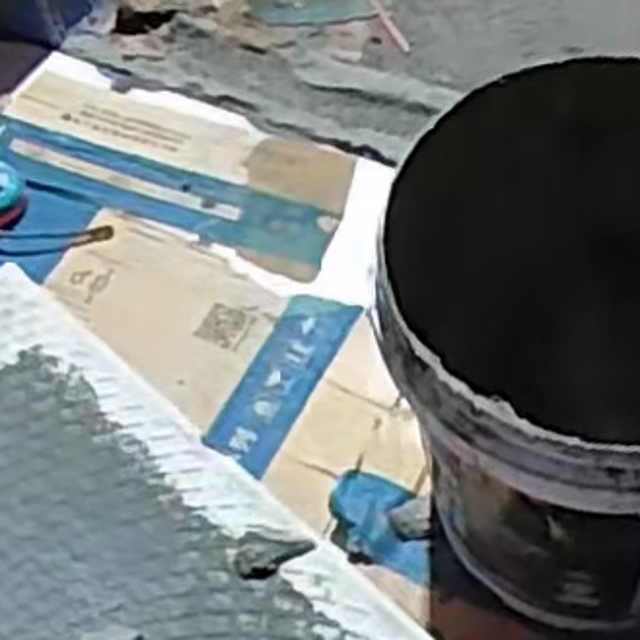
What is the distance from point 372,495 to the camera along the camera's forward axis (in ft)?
3.41

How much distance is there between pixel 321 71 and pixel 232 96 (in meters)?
0.10

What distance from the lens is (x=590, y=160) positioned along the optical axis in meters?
0.82

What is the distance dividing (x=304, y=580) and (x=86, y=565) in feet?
0.40

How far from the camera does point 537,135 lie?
819 mm

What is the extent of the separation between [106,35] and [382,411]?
2.049 ft

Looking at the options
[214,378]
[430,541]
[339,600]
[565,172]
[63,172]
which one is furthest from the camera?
[63,172]

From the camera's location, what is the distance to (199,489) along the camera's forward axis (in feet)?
2.27

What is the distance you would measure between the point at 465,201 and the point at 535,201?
5.2 centimetres

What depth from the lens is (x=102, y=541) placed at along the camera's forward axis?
0.69 metres

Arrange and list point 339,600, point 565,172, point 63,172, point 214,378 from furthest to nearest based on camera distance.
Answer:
point 63,172 → point 214,378 → point 565,172 → point 339,600

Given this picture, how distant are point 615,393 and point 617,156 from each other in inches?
8.05

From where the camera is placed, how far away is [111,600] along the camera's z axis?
26.41 inches

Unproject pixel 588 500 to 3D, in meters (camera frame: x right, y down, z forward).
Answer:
(0.157, 0.105, 0.695)

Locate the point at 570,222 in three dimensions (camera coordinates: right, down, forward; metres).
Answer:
(0.185, -0.071, 0.863)

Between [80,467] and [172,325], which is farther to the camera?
[172,325]

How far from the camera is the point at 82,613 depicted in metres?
0.67

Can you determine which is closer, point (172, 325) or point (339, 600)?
point (339, 600)

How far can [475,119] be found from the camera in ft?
2.67

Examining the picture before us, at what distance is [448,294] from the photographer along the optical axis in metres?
0.93

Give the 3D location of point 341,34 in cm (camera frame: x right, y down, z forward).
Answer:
(2.4, -33.2, 136.2)

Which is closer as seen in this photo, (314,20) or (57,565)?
(57,565)

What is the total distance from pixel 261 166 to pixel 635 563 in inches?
24.16
